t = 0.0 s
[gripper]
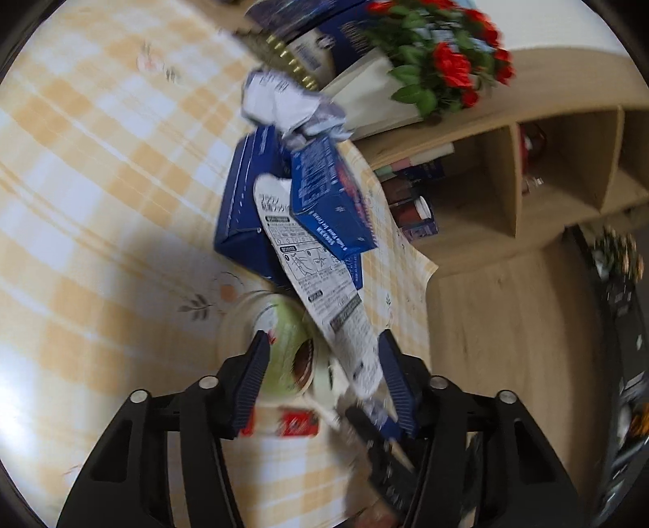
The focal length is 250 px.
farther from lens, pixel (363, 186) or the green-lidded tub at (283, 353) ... Pixel (363, 186)
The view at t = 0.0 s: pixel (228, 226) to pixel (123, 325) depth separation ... 5.8 cm
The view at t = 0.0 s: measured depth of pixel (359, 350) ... 16.7 cm
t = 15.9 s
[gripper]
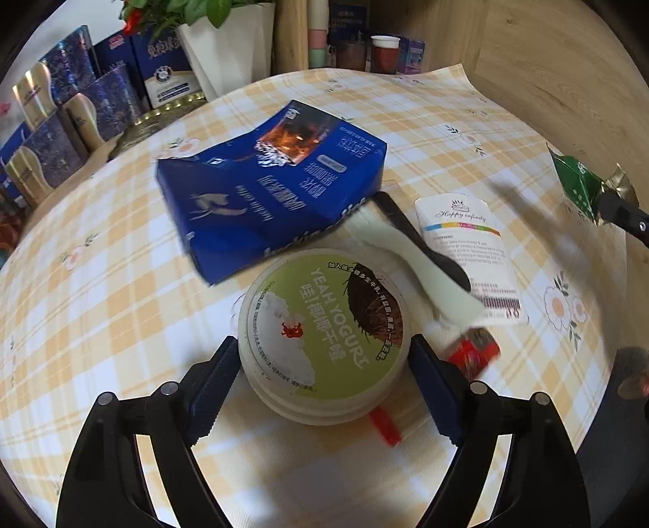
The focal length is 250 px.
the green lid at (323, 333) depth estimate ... 10.2 cm
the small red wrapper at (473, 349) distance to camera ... 11.3 cm
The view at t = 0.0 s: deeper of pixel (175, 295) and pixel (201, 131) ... Pixel (201, 131)
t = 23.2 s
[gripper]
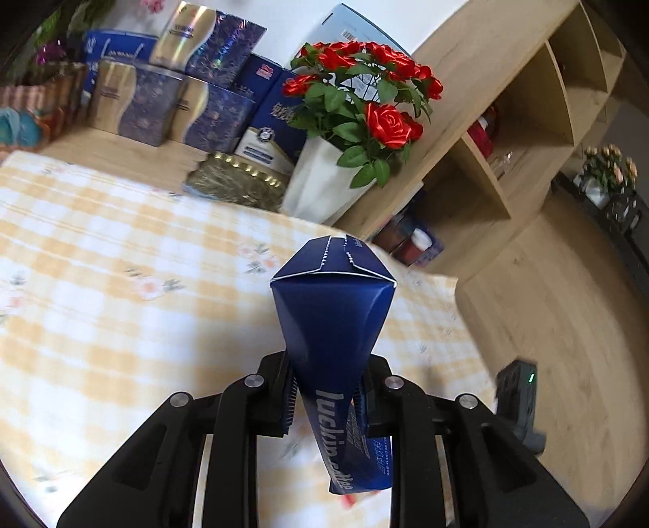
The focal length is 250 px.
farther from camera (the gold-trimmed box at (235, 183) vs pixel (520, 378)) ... The gold-trimmed box at (235, 183)
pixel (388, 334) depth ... 41.9 cm
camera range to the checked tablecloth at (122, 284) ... 19.5 cm
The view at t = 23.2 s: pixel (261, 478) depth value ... 16.0 cm
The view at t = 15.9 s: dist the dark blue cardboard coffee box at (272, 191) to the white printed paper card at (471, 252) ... 13.9 cm
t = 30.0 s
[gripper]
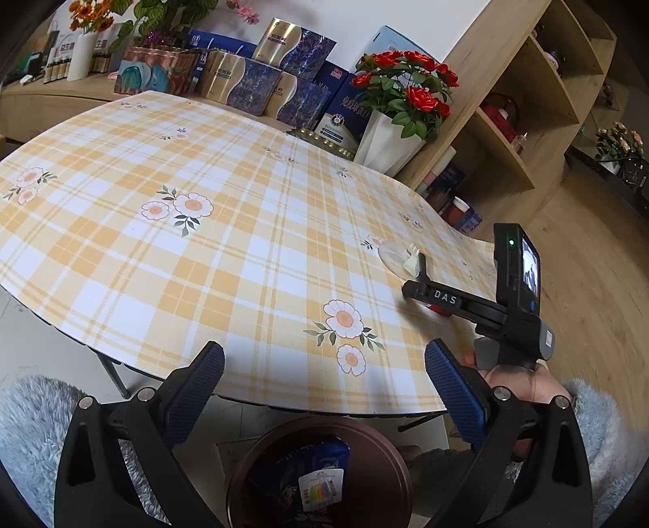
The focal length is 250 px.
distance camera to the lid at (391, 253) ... 34.1 cm
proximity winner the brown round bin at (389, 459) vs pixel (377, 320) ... Pixel (377, 320)
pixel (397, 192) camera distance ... 63.2 cm
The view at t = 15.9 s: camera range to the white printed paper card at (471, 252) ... 14.1 cm
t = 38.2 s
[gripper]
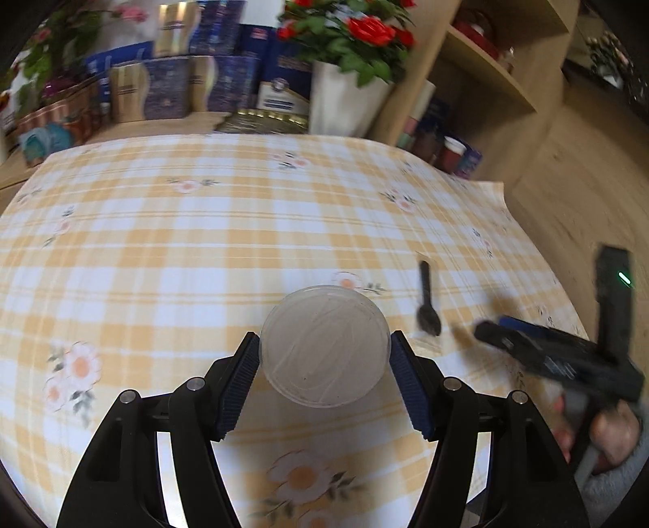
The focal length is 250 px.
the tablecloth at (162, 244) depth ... 19.7 cm
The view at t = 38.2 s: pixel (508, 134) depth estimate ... 53.2 cm
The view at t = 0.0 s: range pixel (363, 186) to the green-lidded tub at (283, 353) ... 39.6 cm
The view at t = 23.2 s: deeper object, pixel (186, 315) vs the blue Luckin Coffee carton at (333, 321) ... Pixel (186, 315)
